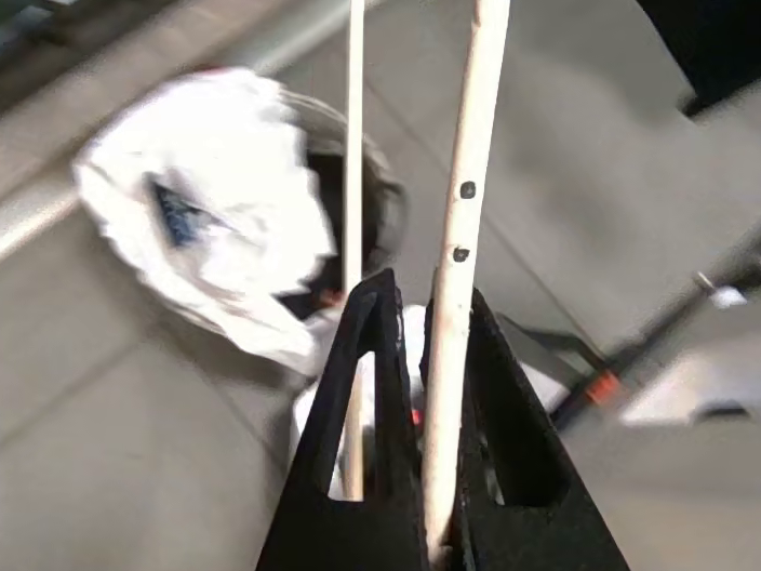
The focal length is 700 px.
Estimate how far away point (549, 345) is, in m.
1.15
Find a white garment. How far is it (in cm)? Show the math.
Position in the image: (226, 250)
Endpoints: (151, 94), (314, 359)
Size in pixels = √((314 − 151)² + (359 − 94)²) = 311 px
Physical size ≈ 42.4 cm
Depth = focal length × physical size ÷ size in pixels = 700 × 42.4 ÷ 311 = 95.4 cm
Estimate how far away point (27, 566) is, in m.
1.24
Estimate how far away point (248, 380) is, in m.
1.32
